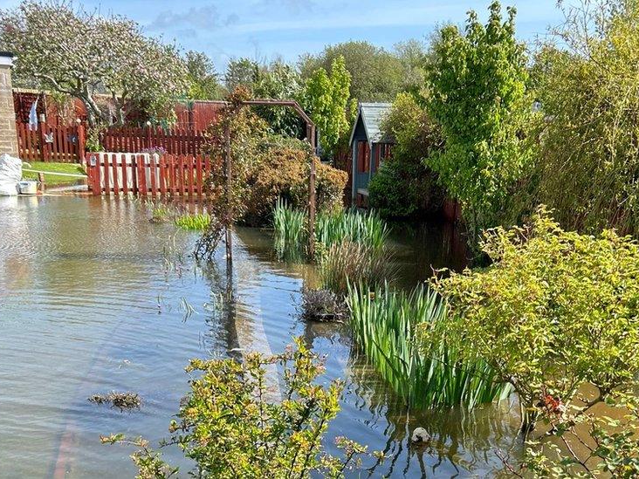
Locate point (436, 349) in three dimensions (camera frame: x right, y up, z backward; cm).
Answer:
(91, -85, -436)

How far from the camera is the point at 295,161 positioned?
13207 mm

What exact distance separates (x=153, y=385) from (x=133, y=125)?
918 inches

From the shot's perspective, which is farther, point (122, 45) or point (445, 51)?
point (122, 45)

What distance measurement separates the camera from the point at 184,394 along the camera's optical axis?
466cm

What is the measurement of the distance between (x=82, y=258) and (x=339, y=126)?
15996mm

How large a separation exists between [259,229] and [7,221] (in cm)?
526

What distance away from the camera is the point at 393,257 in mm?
10475

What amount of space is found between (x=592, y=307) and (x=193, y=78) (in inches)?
1484

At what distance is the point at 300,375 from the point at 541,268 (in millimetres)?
1898

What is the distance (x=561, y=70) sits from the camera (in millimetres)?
6462

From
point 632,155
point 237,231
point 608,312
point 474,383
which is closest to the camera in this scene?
point 608,312

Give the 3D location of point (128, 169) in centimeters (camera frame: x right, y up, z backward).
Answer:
(-601, 221, -1814)

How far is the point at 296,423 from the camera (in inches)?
103

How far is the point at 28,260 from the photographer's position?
8.91 metres

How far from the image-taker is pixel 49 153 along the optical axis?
23386 mm

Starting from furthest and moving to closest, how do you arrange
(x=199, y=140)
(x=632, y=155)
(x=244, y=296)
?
(x=199, y=140) > (x=244, y=296) > (x=632, y=155)

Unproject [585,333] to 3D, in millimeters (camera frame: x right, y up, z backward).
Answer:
(1654, -587, -3455)

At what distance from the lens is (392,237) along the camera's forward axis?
12684mm

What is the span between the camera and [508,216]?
24.7 feet

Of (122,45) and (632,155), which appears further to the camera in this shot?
(122,45)

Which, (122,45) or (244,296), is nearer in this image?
(244,296)

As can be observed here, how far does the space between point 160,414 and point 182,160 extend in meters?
14.7
